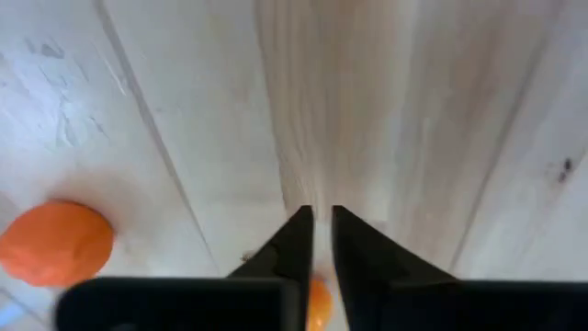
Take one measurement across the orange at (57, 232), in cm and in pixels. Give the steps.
Physical size ≈ 3.8 cm
Endpoints: (57, 199), (57, 287)
Size in the image = 287 - 199 = 88 px
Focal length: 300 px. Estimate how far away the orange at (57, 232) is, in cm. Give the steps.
Depth = focal length · physical size / size in the image = 300 · 3.8 / 88 = 13.0 cm
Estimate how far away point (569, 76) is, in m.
0.084
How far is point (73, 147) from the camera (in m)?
0.116
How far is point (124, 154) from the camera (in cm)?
11.5
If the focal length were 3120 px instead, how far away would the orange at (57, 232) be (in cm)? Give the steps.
Depth = focal length · physical size / size in the image = 3120 · 3.8 / 88 = 134.7 cm
